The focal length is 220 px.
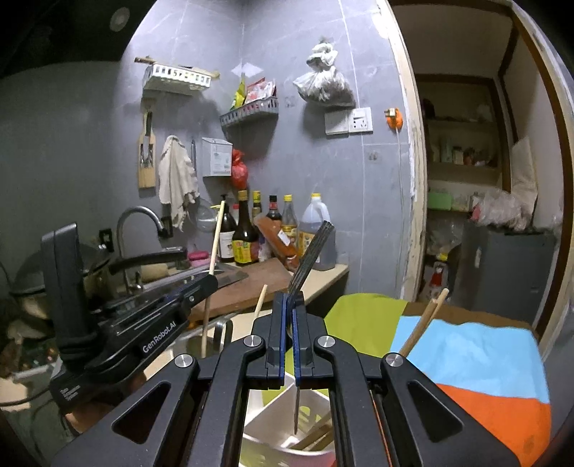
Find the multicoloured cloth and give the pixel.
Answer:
(477,359)

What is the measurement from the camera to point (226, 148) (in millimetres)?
835

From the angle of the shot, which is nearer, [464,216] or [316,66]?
[316,66]

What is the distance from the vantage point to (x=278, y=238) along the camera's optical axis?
0.725 m

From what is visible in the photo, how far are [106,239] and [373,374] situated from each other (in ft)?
2.467

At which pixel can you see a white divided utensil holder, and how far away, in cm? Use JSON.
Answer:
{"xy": [283, 423], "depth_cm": 15.5}

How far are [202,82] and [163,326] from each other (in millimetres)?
858

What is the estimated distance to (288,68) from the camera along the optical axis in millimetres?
729

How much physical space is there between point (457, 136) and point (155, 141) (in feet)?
6.889

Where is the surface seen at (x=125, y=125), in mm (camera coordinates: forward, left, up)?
(541, 557, 400)

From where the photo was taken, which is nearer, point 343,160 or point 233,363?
point 233,363

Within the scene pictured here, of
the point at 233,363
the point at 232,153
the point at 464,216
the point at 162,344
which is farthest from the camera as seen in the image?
the point at 464,216

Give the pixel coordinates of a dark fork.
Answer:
(311, 259)

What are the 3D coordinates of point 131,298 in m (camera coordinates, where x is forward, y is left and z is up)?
(0.382, 0.332, -0.127)

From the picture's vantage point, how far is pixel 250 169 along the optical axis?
0.959m

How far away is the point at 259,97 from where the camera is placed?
74.8 centimetres

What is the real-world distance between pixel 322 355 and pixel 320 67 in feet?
2.702

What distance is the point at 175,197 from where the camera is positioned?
71.4cm

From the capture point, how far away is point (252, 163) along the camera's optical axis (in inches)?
37.39

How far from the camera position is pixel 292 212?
869 mm
